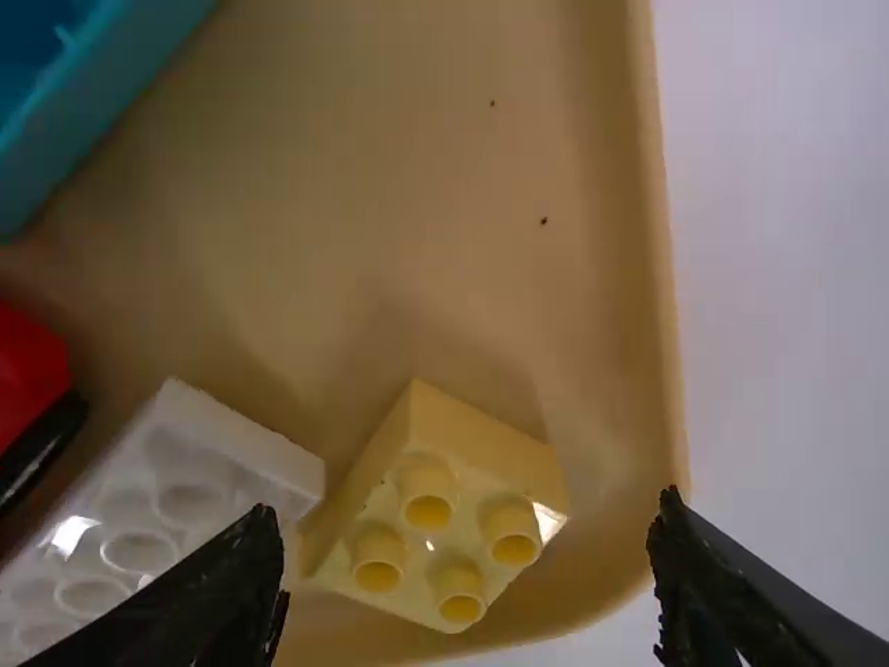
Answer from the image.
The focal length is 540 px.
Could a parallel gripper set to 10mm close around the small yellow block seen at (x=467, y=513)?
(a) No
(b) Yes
a
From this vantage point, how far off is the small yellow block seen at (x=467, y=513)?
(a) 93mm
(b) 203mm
a
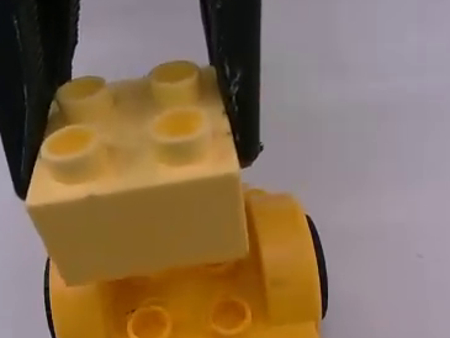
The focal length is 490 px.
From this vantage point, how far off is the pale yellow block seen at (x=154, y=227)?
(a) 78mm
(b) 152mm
a
